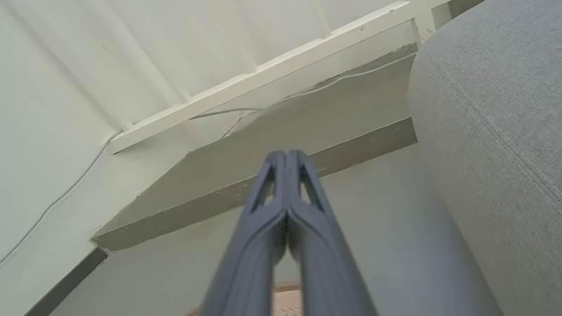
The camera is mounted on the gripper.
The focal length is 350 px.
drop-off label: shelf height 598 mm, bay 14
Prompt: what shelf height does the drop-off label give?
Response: 598 mm

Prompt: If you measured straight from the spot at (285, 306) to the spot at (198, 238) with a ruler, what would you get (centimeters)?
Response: 42.9

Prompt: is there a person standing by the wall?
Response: no, there's nobody in view.

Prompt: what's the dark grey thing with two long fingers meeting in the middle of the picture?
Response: the robot's gripper

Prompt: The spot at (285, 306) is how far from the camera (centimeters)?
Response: 48.0

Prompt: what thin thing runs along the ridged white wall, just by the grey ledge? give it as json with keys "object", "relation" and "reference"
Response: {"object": "cable", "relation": "next to", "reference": "grey ledge"}

